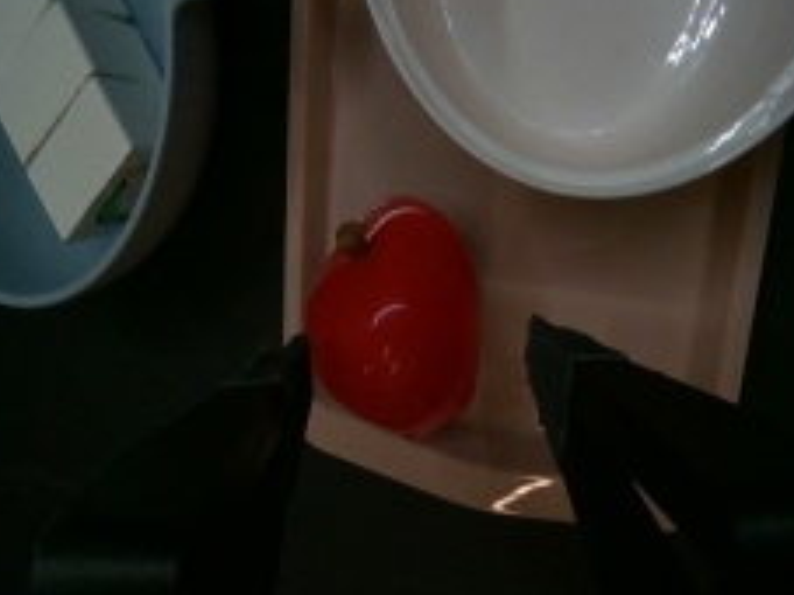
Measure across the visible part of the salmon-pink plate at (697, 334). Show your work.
Physical size: about 15.8 cm
Edge pixels: (287, 180), (759, 263)
Size in the image = sqrt((759 - 287)^2 + (263 - 180)^2) = 479 px
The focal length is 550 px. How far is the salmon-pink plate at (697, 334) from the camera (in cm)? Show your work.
Distance from the camera = focal length * physical size / size in the image = 550 * 15.8 / 479 = 18.1 cm
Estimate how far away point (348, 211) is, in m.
0.20
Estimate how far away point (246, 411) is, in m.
0.10
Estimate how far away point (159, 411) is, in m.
0.24
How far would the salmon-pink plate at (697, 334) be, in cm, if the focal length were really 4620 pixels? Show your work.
Distance from the camera = focal length * physical size / size in the image = 4620 * 15.8 / 479 = 152.4 cm
